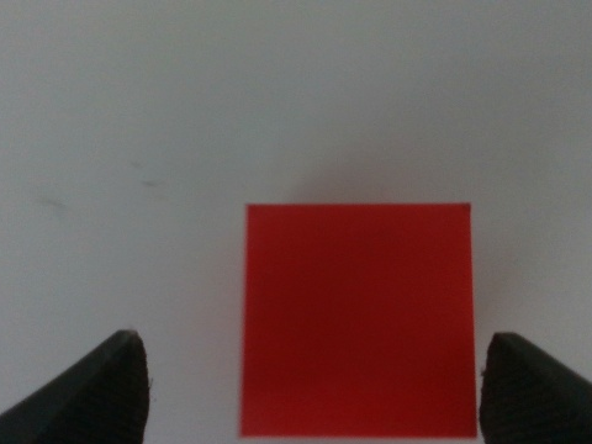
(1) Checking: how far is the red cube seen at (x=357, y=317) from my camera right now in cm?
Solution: 12.1
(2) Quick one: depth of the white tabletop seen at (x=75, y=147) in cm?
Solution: 17.3
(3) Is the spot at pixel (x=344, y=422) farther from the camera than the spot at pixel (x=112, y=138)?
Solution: nope
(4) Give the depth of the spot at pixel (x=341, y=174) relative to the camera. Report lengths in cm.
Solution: 17.2
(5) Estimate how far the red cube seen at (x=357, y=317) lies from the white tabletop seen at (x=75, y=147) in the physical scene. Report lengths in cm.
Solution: 10.7
